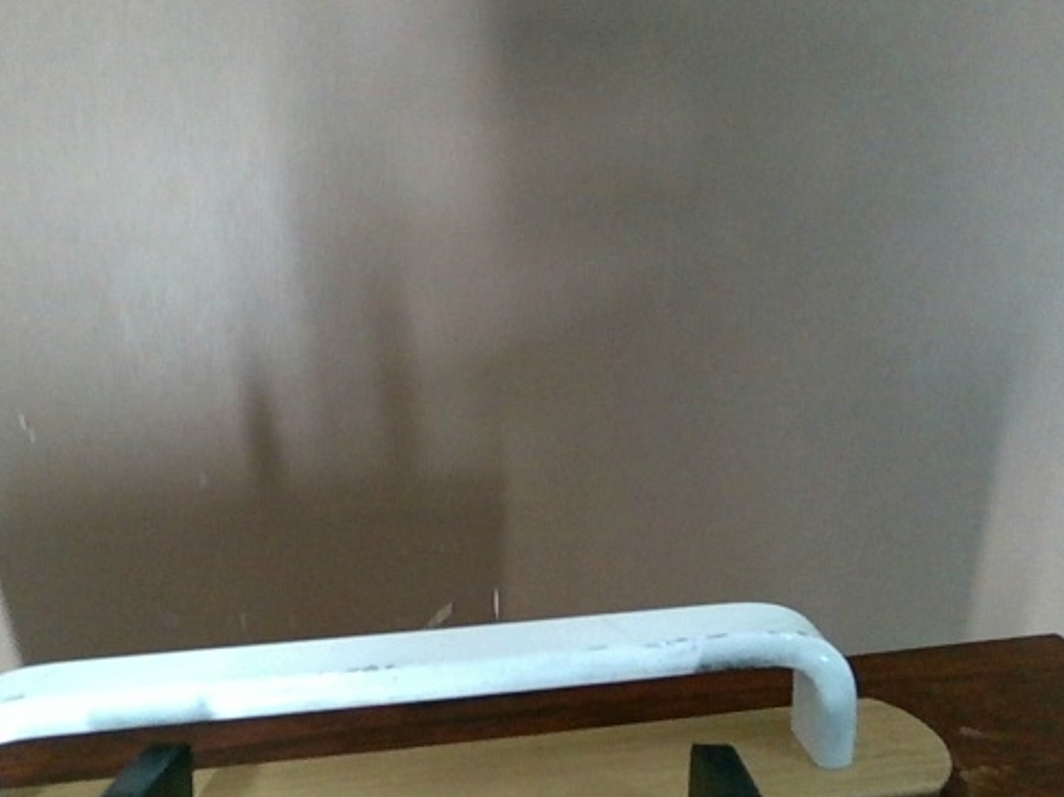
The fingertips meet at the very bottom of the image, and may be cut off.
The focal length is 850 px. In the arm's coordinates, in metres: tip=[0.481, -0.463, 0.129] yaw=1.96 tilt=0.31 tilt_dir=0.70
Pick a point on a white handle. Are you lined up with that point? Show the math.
White handle: pixel (62, 699)
Where the gripper would land: (428, 482)
Offset right in the image ≈ -0.066 m
Offset up in the image ≈ 0.026 m (measured parallel to the ground, though from here the point appears below the landing spot)
Image right, in the arm's axes = (cos(yaw), sin(yaw)) = (cos(1.96), sin(1.96)) = (-0.379, 0.925)
Image up, in the arm's axes = (-sin(yaw), cos(yaw)) = (-0.925, -0.379)
Move = offset right * image right + offset up * image up = -0.066 * (-0.379, 0.925) + 0.026 * (-0.925, -0.379) = (0.001, -0.071) m
Target = tip + move = (0.481, -0.463) + (0.001, -0.071) = (0.482, -0.534) m
Distance to move = sqrt(0.001^2 + (-0.071)^2) = 0.071 m
Lined up (within 0.02 m)? 0.071 >= 0.02, so no
